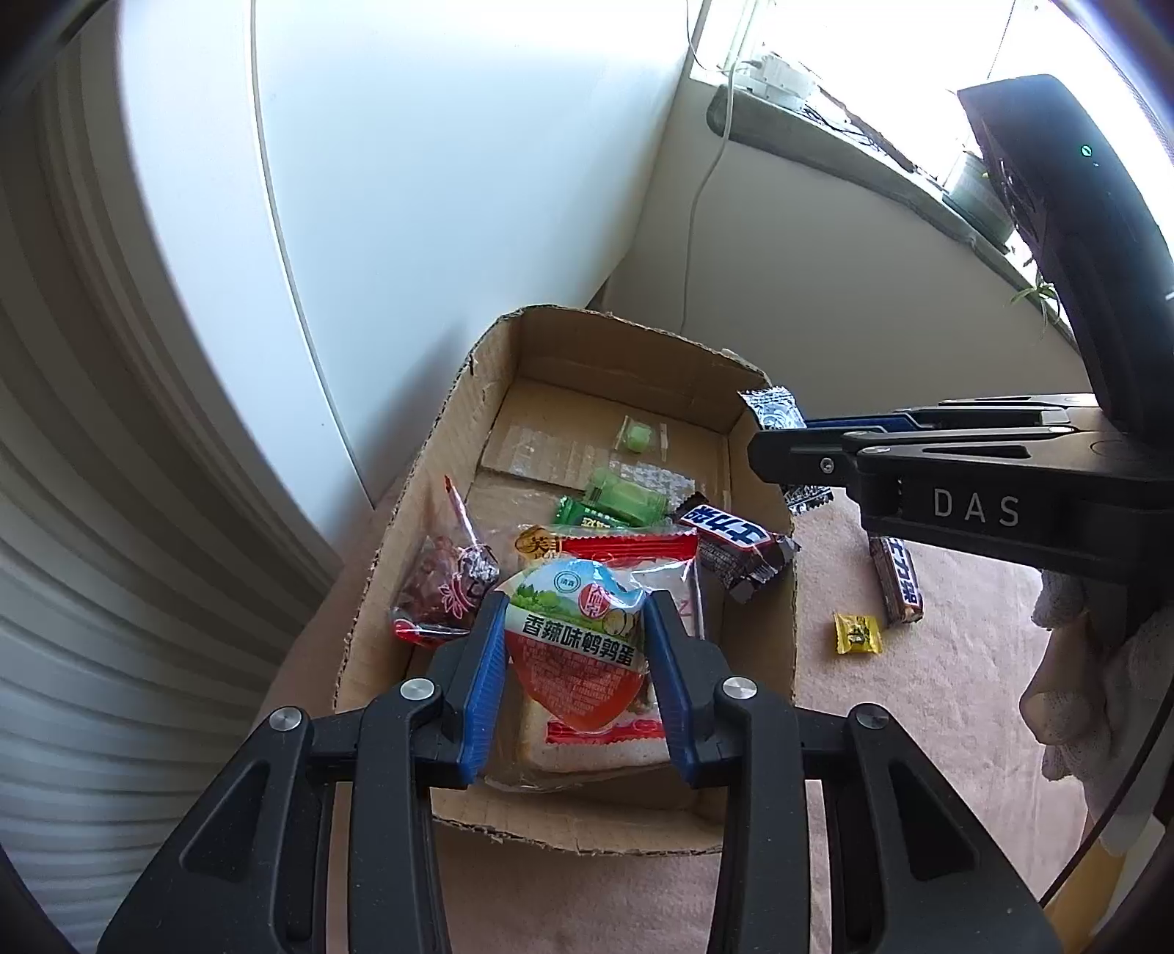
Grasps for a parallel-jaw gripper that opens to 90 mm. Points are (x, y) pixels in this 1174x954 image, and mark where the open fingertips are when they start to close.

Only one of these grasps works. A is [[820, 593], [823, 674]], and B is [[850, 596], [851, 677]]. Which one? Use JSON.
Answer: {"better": "B", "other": "slips"}

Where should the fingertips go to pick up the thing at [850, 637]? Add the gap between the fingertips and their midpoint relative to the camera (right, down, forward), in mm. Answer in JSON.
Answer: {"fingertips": [[846, 597], [850, 674]], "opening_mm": 51, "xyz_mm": [169, 93, 235]}

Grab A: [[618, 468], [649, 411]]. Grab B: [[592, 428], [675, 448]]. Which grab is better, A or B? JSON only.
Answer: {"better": "B", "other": "blocked"}

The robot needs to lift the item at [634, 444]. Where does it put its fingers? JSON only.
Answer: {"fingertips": [[606, 434], [661, 443]]}

